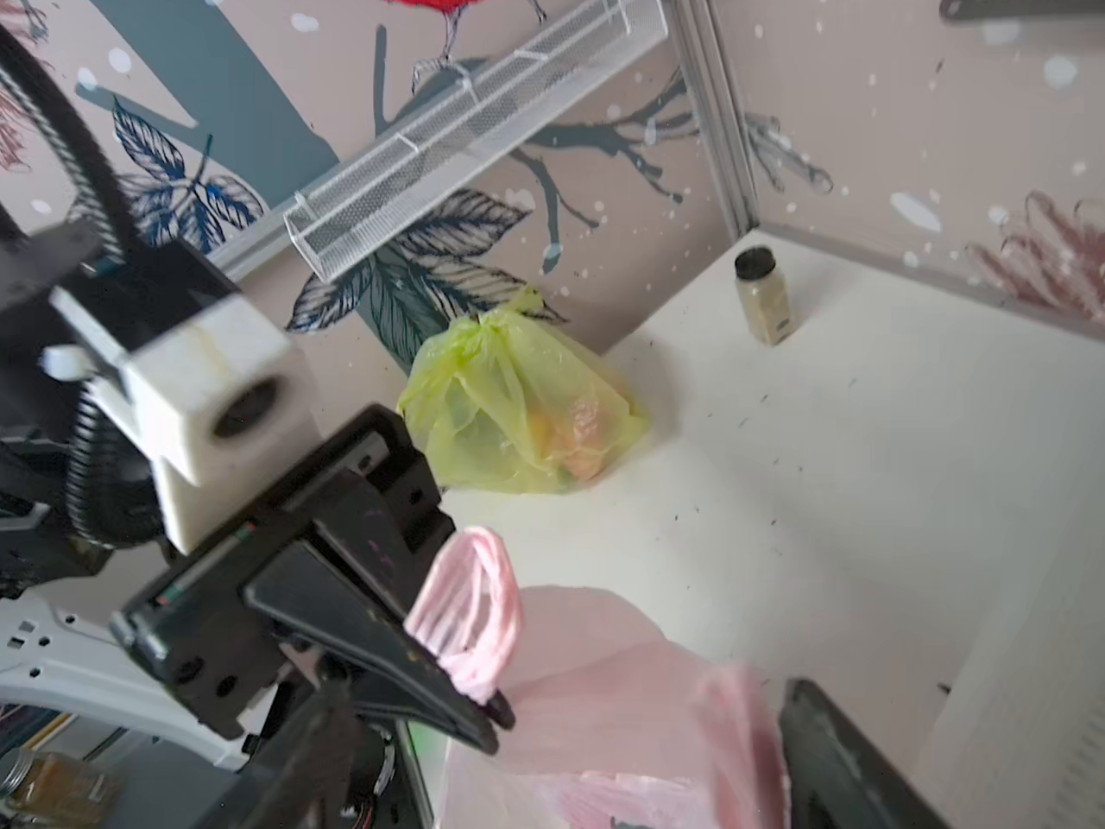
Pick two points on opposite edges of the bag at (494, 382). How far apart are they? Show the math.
True size: about 21.7 cm
Endpoints: (453, 323), (569, 488)
Apparent size = sqrt((569 - 453)^2 + (488 - 323)^2) = 202 px
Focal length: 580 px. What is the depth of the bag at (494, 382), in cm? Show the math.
Distance = focal length * true size / apparent size = 580 * 21.7 / 202 = 62.3 cm
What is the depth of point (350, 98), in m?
0.621
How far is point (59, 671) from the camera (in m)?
0.395
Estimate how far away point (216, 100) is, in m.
0.567
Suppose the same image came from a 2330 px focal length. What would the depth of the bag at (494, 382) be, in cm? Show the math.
Distance = focal length * true size / apparent size = 2330 * 21.7 / 202 = 250.3 cm
